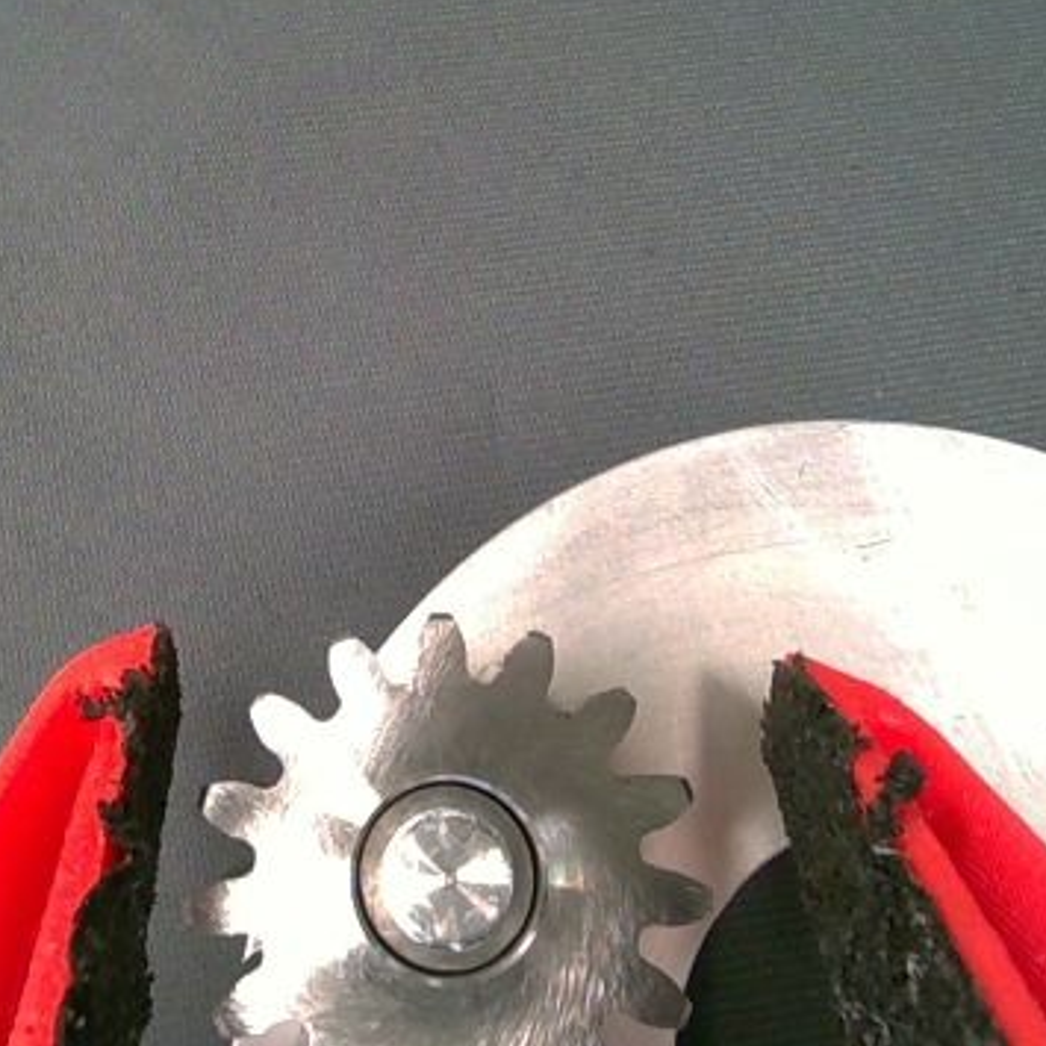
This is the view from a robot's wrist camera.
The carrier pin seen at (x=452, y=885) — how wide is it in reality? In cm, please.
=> 1.3 cm
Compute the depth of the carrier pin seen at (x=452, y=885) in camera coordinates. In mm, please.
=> 83 mm
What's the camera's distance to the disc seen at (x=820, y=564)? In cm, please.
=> 12.2 cm
